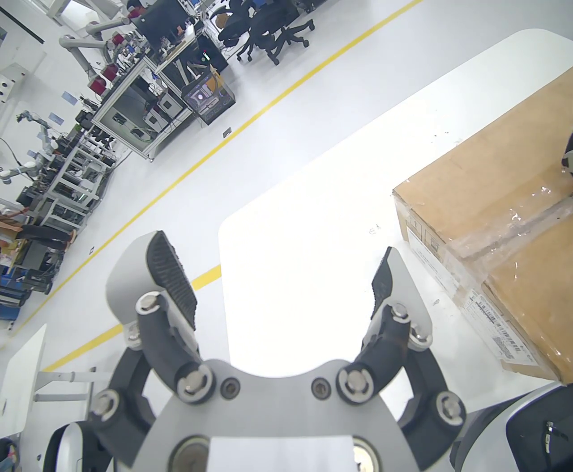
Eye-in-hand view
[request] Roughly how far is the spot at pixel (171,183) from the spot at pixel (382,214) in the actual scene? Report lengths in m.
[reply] 2.550 m.
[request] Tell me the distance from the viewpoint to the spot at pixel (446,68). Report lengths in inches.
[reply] 47.2 in.
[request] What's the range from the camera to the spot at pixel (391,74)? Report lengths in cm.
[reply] 140.7 cm.
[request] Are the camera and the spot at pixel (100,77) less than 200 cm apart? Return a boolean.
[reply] False
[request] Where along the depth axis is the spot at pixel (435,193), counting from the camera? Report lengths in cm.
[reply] 24.1 cm.
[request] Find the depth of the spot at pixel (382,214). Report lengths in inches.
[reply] 17.0 in.
